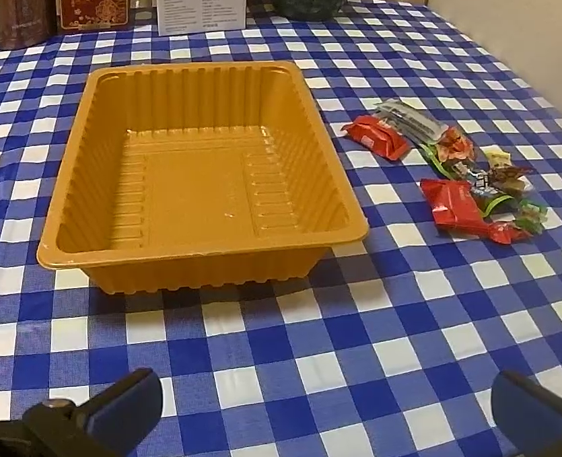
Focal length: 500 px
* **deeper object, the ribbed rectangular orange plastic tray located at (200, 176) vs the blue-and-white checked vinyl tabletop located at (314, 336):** the ribbed rectangular orange plastic tray
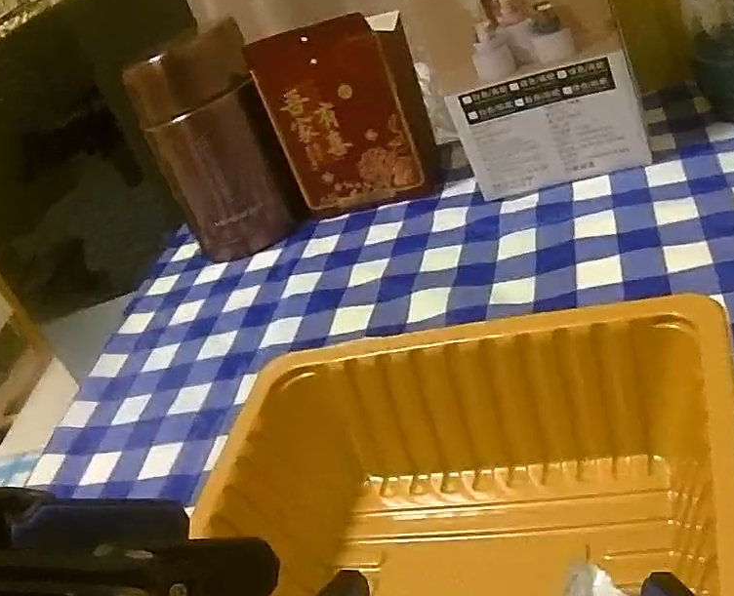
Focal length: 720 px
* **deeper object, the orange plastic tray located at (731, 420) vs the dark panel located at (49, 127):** the dark panel
